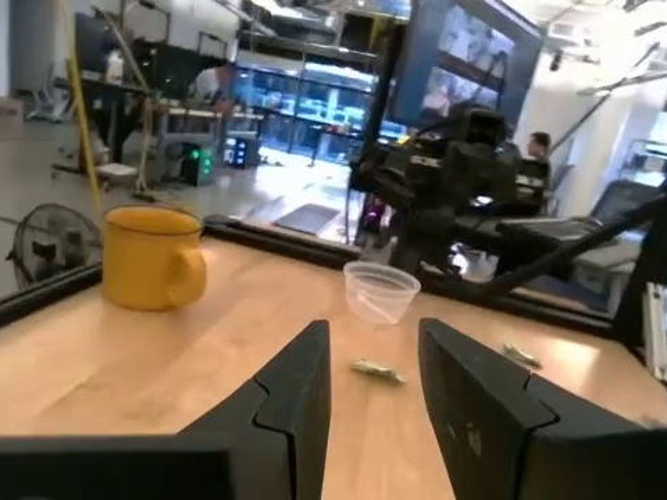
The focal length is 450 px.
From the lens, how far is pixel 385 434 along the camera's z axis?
14.96 inches

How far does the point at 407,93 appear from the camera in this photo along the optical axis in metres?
1.260

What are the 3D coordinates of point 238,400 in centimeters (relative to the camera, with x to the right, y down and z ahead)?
(-1.4, 2.2, 6.7)

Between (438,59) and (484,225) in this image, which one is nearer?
(484,225)

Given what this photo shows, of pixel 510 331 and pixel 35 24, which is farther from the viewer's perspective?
pixel 35 24

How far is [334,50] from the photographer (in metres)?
5.426

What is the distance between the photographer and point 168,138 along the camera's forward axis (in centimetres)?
510.3

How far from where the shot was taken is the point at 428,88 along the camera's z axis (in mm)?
1303

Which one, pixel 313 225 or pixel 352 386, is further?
pixel 313 225

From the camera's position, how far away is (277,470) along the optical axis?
0.160ft

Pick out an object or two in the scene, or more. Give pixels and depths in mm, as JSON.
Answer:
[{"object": "packet", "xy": [377, 368], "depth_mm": 474}]

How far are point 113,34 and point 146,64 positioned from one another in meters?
0.670

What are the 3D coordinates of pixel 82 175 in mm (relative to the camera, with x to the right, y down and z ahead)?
(-2660, -787, 4728)

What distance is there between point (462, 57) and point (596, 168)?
4.237 metres

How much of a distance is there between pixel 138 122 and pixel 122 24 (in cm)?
96.1

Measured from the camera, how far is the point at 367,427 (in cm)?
38.3

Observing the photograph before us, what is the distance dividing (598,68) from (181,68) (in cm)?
459.9

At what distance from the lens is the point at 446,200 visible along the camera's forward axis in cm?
70.9
